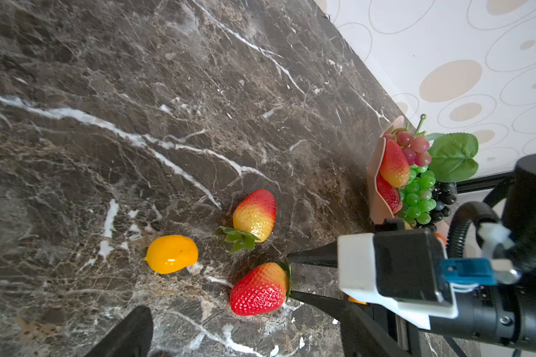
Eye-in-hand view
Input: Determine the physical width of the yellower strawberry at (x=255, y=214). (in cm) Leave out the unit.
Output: 3.9
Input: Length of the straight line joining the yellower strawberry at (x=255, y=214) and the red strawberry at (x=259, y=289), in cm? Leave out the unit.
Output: 6.1
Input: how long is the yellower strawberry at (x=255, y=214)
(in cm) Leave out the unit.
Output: 6.1
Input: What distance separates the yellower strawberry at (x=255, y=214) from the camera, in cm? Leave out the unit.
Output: 20.0
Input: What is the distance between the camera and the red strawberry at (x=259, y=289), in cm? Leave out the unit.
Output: 18.8
